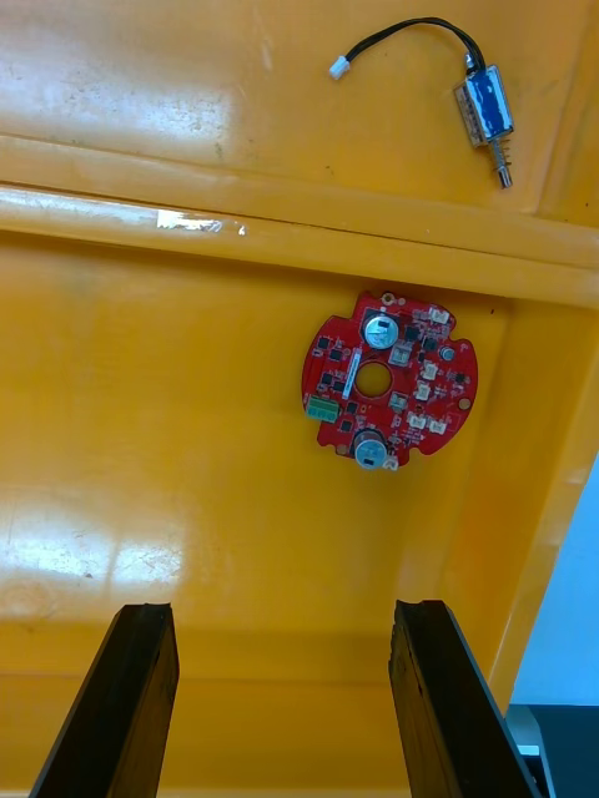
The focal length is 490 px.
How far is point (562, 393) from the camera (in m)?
0.221
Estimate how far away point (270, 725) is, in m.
0.296
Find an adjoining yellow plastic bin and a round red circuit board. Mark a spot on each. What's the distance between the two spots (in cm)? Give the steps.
Adjoining yellow plastic bin: at (174, 231), depth ≈ 17.6 cm
Round red circuit board: at (431, 387), depth ≈ 25.9 cm
Offset across the image ≈ 12.9 cm
Depth offset = 25.9 - 17.6 = 8.3 cm
Straight-line distance = √(offset across the image² + depth offset²) = √(12.9² + 8.3²) = 15.3 cm
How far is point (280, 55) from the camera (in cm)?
21.8
